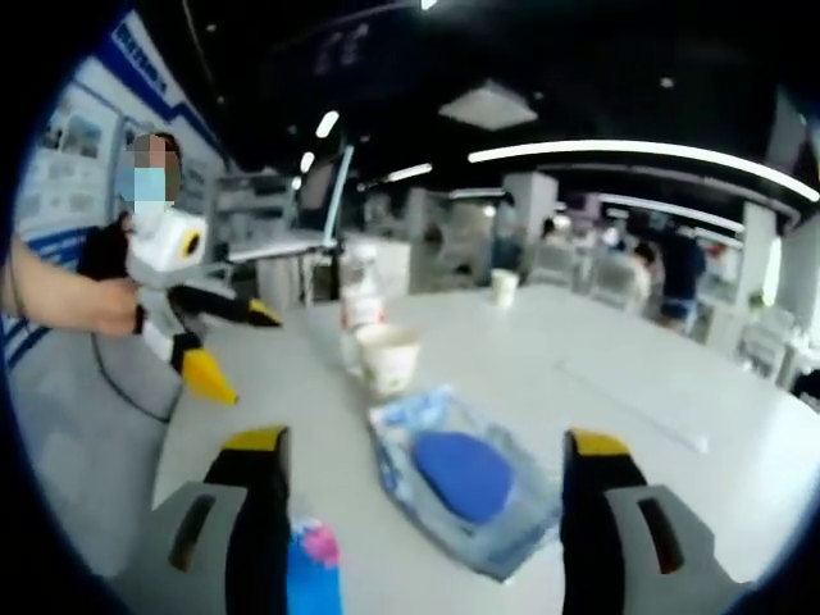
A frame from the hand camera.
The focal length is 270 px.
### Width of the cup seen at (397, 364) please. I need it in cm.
6.4

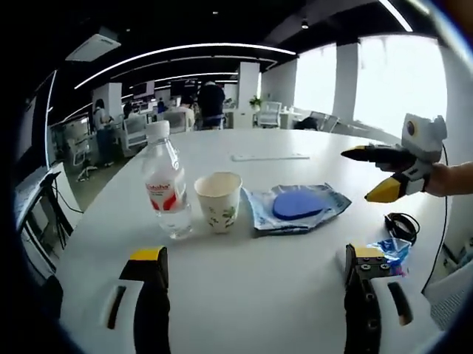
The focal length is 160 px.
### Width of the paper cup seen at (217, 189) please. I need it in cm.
5.7

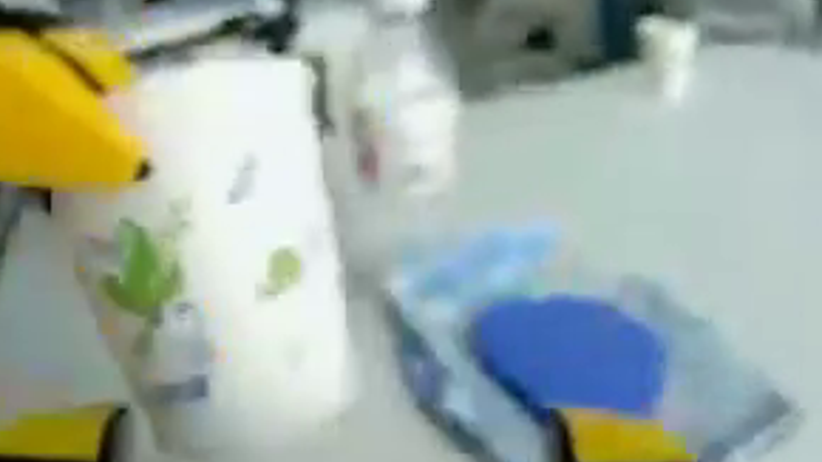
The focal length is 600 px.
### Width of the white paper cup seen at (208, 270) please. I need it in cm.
6.2

